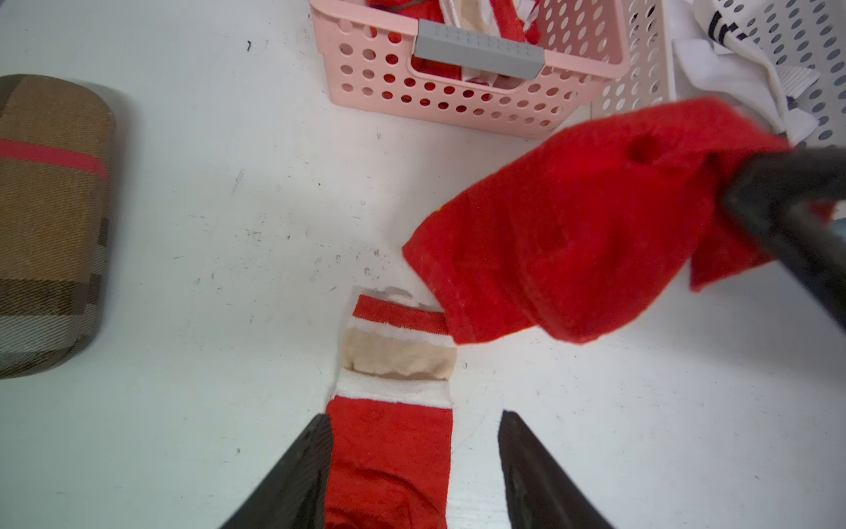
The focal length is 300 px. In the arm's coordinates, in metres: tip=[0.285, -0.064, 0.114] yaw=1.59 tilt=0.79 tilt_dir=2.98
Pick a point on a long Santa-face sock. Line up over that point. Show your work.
Long Santa-face sock: pixel (389, 410)
Going straight down, the gripper lands at: (390, 395)
Error right in the picture ~ 0.000 m
Error up in the picture ~ -0.009 m
Picture right, in the arm's axes = (cos(yaw), sin(yaw)) = (cos(1.59), sin(1.59)) = (-0.019, 1.000)
Picture up, in the arm's axes = (-sin(yaw), cos(yaw)) = (-1.000, -0.019)
Move = error right * picture right + error up * picture up = 0.000 * (-0.019, 1.000) + (-0.009) * (-1.000, -0.019) = (0.009, 0.000) m
Goal = tip + move = (0.285, -0.064) + (0.009, 0.000) = (0.294, -0.064) m
Length of the move = sqrt(0.009**2 + 0.000**2) = 0.009 m
Lined up before the move (within 0.02 m)? 0.009 < 0.02, so yes
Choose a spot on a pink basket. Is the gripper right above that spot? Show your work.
Pink basket: pixel (374, 80)
Going straight down, the gripper lands at: (390, 395)
Error right in the picture ~ -0.019 m
Error up in the picture ~ 0.196 m
Picture right, in the arm's axes = (cos(yaw), sin(yaw)) = (cos(1.59), sin(1.59)) = (-0.019, 1.000)
Picture up, in the arm's axes = (-sin(yaw), cos(yaw)) = (-1.000, -0.019)
Move = error right * picture right + error up * picture up = -0.019 * (-0.019, 1.000) + 0.196 * (-1.000, -0.019) = (-0.196, -0.023) m
Goal = tip + move = (0.285, -0.064) + (-0.196, -0.023) = (0.089, -0.087) m
Length of the move = sqrt((-0.196)**2 + (-0.023)**2) = 0.197 m
Lined up (within 0.02 m)? 0.197 >= 0.02, so no
